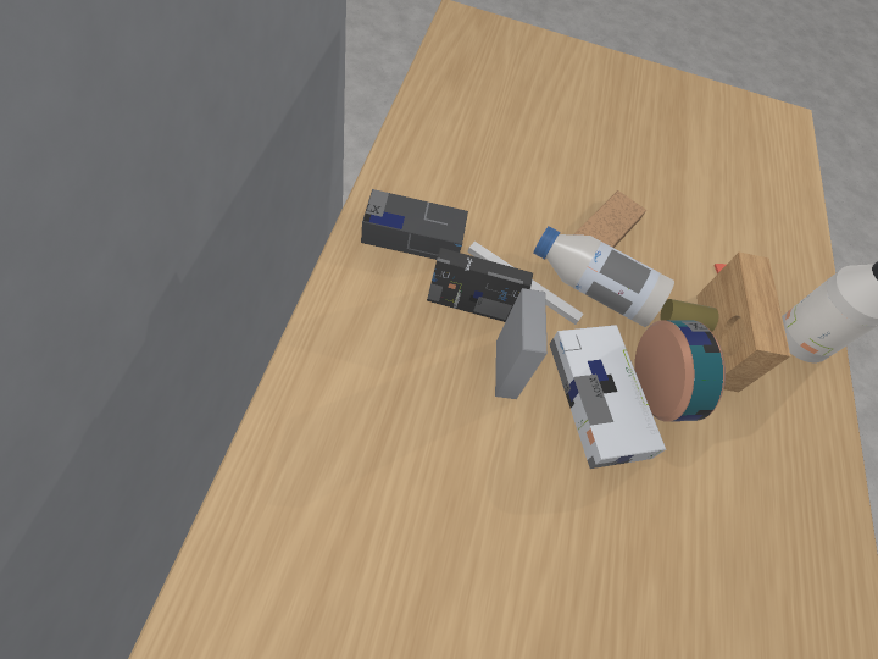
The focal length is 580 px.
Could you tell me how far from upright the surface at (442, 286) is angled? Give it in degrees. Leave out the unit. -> 0
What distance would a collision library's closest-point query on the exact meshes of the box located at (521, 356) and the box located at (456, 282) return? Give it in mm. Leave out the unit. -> 20
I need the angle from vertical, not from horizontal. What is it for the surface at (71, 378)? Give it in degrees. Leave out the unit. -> 0
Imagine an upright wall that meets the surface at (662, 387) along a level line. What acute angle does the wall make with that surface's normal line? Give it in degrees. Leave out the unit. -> 90
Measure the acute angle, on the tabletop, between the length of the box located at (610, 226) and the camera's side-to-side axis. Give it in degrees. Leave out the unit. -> 50
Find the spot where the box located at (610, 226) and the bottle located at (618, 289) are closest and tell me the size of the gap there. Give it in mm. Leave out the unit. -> 7
